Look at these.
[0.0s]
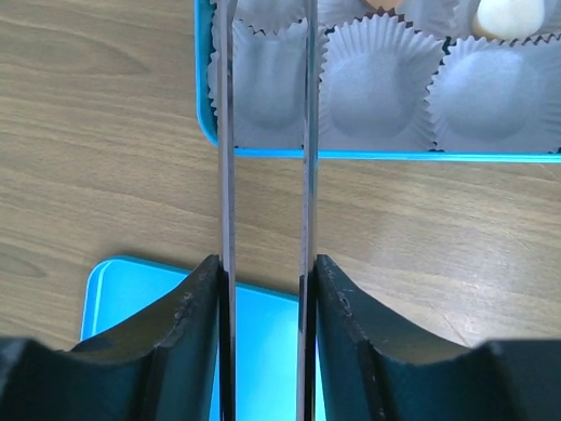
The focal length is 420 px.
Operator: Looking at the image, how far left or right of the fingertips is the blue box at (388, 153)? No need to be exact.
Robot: right: 5 centimetres
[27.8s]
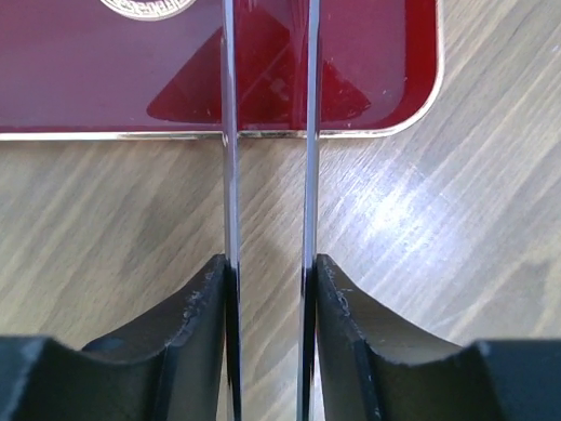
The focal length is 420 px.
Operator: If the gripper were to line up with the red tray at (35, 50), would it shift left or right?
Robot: left
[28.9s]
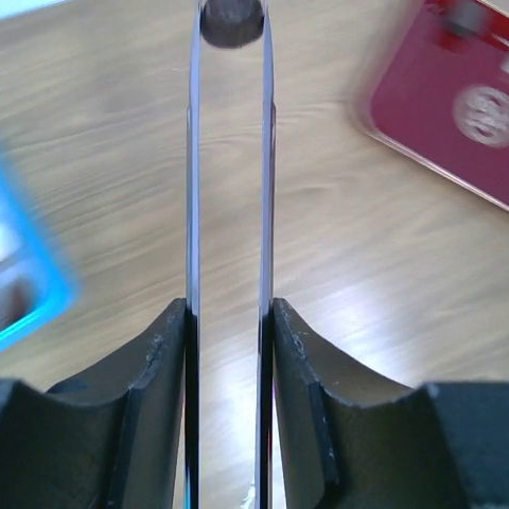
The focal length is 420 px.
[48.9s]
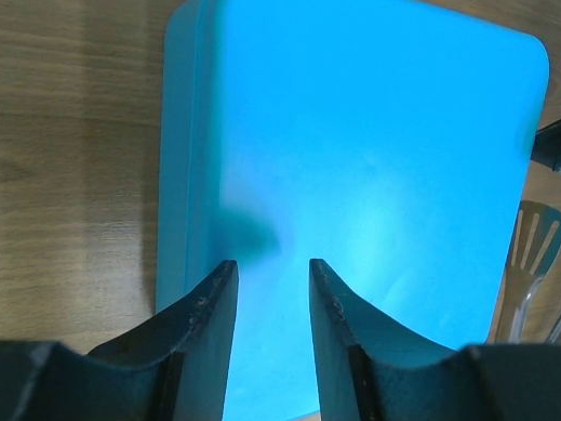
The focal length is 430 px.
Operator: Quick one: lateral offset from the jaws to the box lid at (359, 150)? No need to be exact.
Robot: right: 4 centimetres
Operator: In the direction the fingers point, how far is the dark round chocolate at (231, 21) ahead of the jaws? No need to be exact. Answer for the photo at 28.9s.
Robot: 9 centimetres
